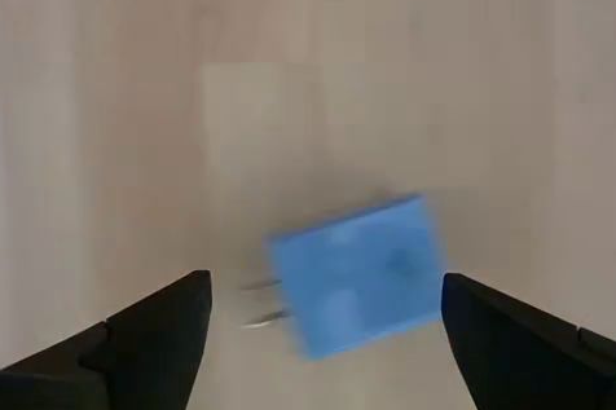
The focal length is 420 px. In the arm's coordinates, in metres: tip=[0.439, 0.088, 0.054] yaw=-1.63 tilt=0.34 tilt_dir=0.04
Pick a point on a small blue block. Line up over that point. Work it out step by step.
Small blue block: at (357, 276)
Going straight down, the gripper lands at: (319, 270)
Error right in the picture: about 0.013 m
Error up in the picture: about -0.002 m
Picture right, in the arm's axes = (cos(yaw), sin(yaw)) = (cos(-1.63), sin(-1.63)) = (-0.059, -0.998)
Picture up, in the arm's axes = (-sin(yaw), cos(yaw)) = (0.998, -0.059)
Move = error right * picture right + error up * picture up = 0.013 * (-0.059, -0.998) + (-0.002) * (0.998, -0.059) = (-0.003, -0.013) m
New position = tip + move = (0.439, 0.088) + (-0.003, -0.013) = (0.436, 0.075) m
Distance to move = sqrt((-0.003)^2 + (-0.013)^2) = 0.013 m
Already lined up (within 0.02 m)? 0.013 < 0.02, so yes
